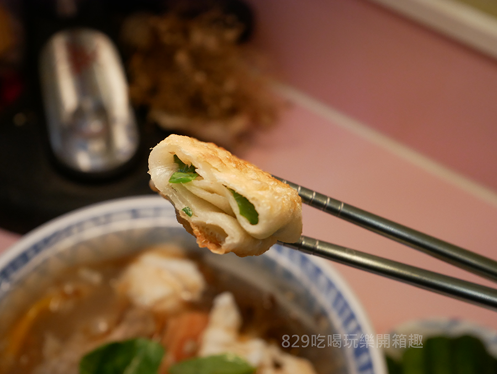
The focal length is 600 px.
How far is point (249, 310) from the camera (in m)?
0.310
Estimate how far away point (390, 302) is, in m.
0.341
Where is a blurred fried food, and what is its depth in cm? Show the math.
Position in the image: (197, 76)
Edge pixels: (123, 24), (268, 126)
Size in pixels = √((268 - 123)² + (126 - 24)²) = 177 px
Actual size ≈ 11.5 cm
Distance from the camera = focal length × actual size / size in pixels = 600 × 11.5 / 177 = 39.0 cm
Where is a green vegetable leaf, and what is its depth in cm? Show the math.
Position in the image: (246, 208)
Edge pixels: (230, 188), (257, 223)
Size in pixels = √((257 - 230)² + (223 - 188)²) = 44 px
Actual size ≈ 1.4 cm
Distance from the camera = focal length × actual size / size in pixels = 600 × 1.4 / 44 = 19.1 cm
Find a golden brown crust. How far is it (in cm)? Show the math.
Position in the image: (221, 187)
Edge pixels: (150, 154), (297, 240)
Size in pixels = √((297 - 150)² + (240 - 154)²) = 170 px
Actual size ≈ 5.3 cm
Distance from the camera = focal length × actual size / size in pixels = 600 × 5.3 / 170 = 18.7 cm
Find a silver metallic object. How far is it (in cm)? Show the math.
Position in the image: (86, 102)
Edge pixels: (70, 30), (103, 172)
Size in pixels = √((103 - 70)² + (172 - 30)²) = 146 px
Actual size ≈ 8.6 cm
Distance from the camera = focal length × actual size / size in pixels = 600 × 8.6 / 146 = 35.3 cm
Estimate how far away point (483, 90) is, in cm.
34.6
